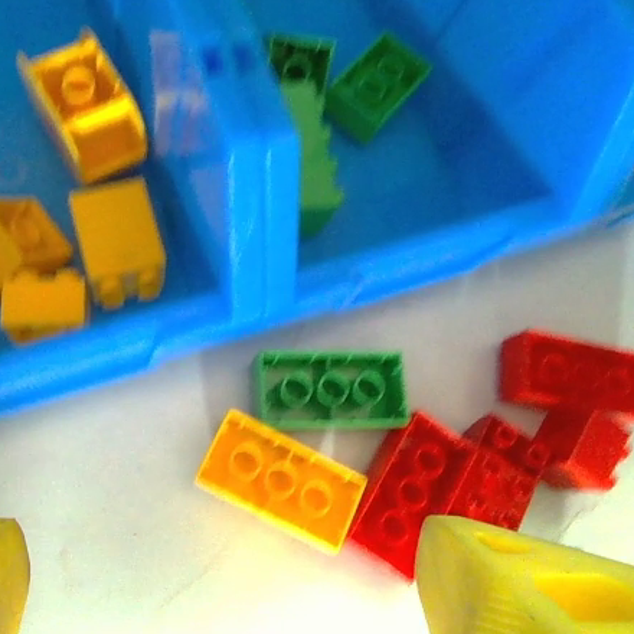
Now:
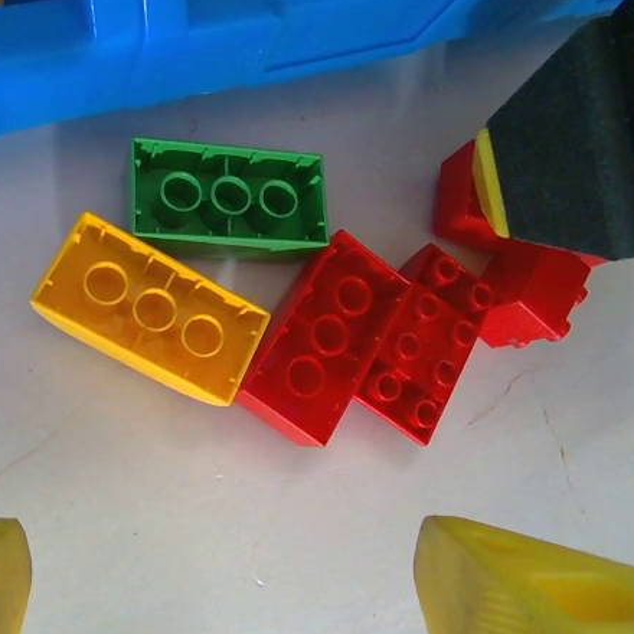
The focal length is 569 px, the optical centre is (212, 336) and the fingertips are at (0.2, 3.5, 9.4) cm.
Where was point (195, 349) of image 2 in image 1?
[311, 508]
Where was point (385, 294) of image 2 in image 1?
[456, 457]
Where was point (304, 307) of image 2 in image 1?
[392, 472]
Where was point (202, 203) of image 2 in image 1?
[311, 397]
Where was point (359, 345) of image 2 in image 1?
[437, 501]
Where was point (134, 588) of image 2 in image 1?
out of view
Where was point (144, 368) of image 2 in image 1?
[275, 523]
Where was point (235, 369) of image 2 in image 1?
[342, 523]
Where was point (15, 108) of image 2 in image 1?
[175, 352]
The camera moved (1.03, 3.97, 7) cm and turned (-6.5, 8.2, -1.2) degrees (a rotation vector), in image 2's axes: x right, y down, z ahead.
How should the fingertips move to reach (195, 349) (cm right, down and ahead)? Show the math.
Match in image 1: (311, 508)
Lens distortion: small
With the camera's turn undone = (311, 508) rotated by (6.5, -8.2, 1.2) degrees = (224, 439)
Parallax in y = 439 - 349 = 90 px
Pixels from centre = 439 - 336 = 103 px
Depth = (focal length * move down - pixels from centre * move ahead) / parallax = (569 * 3.97 - 103 * 7) / 90 = (2258.93 - 721) / 90 = 1537.93 / 90 = 17.1 cm
Right of the camera = (x - centre x) * depth / focal length = (195 - 212) * 17.1 / 569 = -0.5 cm
Down from the camera = (y - centre y) * depth / focal length = (349 - 336) * 17.1 / 569 = 0.4 cm
Offset = (right, down, depth) - fingertips = (-0.5, 0.4, 17.1) - (0.2, 3.5, 9.4) = (-0.7, -3.1, 7.7) cm
Between the fingers? no
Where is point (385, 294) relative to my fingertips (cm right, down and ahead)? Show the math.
Match in image 1: (456, 457)
Lens distortion: small
With the camera's turn undone = (456, 457) rotated by (6.5, -8.2, 1.2) degrees = (360, 391)
Parallax in y = 391 - 294 = 97 px
Pixels from centre = 391 - 336 = 55 px
Depth = (focal length * move down - pixels from centre * move ahead) / parallax = (569 * 3.97 - 55 * 7) / 97 = (2258.93 - 385) / 97 = 1873.93 / 97 = 19.3 cm
Right of the camera = (x - centre x) * depth / focal length = (385 - 212) * 19.3 / 569 = 5.9 cm
Down from the camera = (y - centre y) * depth / focal length = (294 - 336) * 19.3 / 569 = -1.4 cm
Offset = (right, down, depth) - fingertips = (5.9, -1.4, 19.3) - (0.2, 3.5, 9.4) = (5.7, -4.9, 9.9) cm
Between the fingers? no
